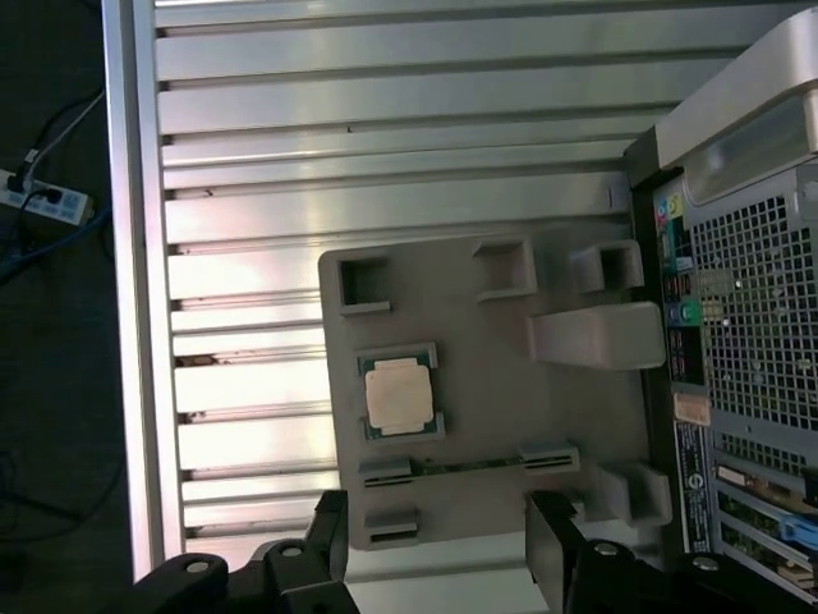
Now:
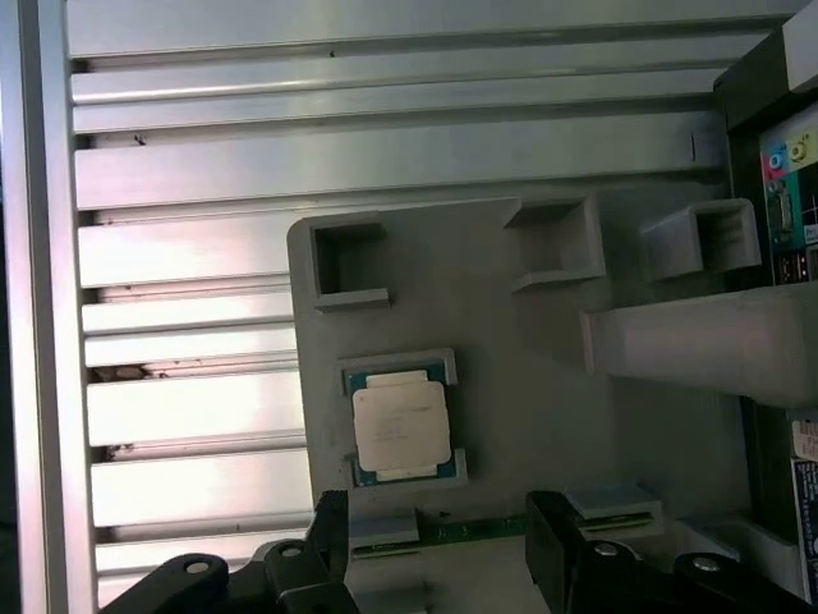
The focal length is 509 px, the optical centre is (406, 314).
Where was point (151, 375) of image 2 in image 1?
[218, 362]
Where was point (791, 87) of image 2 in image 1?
[661, 166]
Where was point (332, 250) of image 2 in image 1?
[351, 273]
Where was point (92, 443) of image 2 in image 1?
[178, 410]
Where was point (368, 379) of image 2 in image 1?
[376, 363]
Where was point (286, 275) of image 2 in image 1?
[317, 290]
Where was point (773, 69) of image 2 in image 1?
[652, 152]
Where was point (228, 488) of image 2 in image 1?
[275, 442]
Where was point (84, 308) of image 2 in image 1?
[173, 314]
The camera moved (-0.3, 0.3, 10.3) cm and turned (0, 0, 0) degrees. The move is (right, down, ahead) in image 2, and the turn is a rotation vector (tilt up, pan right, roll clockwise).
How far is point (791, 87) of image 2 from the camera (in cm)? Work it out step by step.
Same point in image 1: (661, 166)
Lens distortion: small
With the camera's turn undone = (661, 166) rotated by (0, 0, 0) degrees = (661, 166)
Parallax in x = 661 - 791 = -130 px
Pixels from centre = 661 - 406 = 255 px
Depth = (focal length · move right - pixels from centre · move ahead) / parallax = (509 · (-0.3) - 255 · 10.3) / (-130) = (-152.7 - 2626.5) / (-130) = -2779.2 / (-130) = 21.4 cm
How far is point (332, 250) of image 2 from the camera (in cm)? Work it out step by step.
Same point in image 1: (351, 273)
Lens distortion: small
With the camera's turn undone = (351, 273) rotated by (0, 0, 0) degrees = (351, 273)
Parallax in y = 273 - 250 = 23 px
Pixels from centre = 273 - 314 = -41 px
Depth = (focal length · move down - pixels from centre · move ahead) / parallax = (509 · 0.3 - (-41) · 10.3) / 23 = (152.7 - (-422.3)) / 23 = 575 / 23 = 25.0 cm
